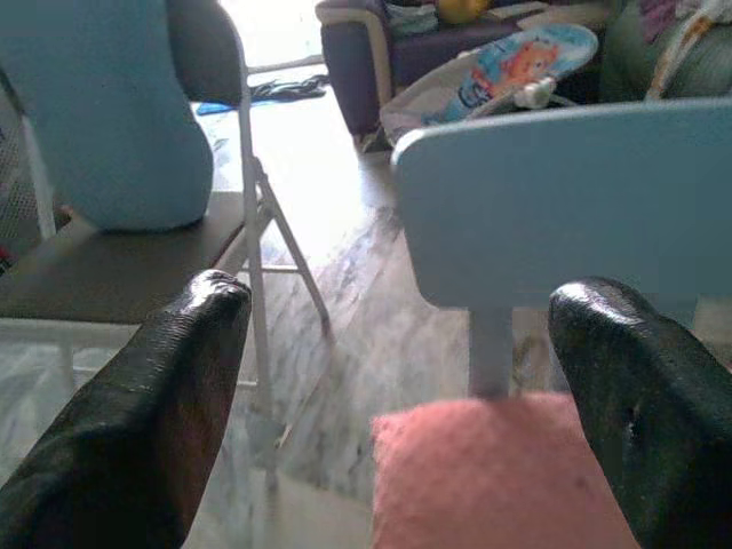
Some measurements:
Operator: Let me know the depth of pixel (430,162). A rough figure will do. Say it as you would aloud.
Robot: four hundred millimetres
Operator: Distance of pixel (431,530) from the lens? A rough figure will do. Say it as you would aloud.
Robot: four hundred fourteen millimetres
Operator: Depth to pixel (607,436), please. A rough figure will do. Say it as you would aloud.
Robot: eighty-two millimetres
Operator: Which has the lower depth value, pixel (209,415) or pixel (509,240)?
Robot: pixel (209,415)
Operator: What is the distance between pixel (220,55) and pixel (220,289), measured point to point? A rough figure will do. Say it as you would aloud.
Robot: six hundred ninety-seven millimetres
